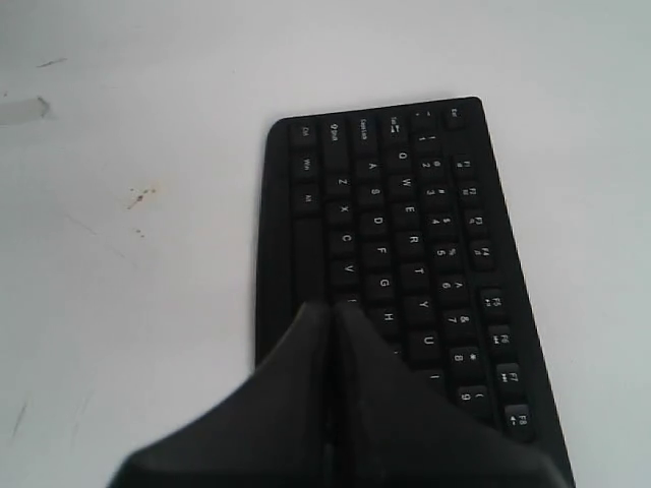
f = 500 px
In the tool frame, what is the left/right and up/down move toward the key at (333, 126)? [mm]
6 millimeters right, then 21 millimeters up.
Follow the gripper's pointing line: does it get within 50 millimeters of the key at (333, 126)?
Yes.
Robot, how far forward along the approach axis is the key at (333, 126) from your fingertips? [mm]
216 millimeters.
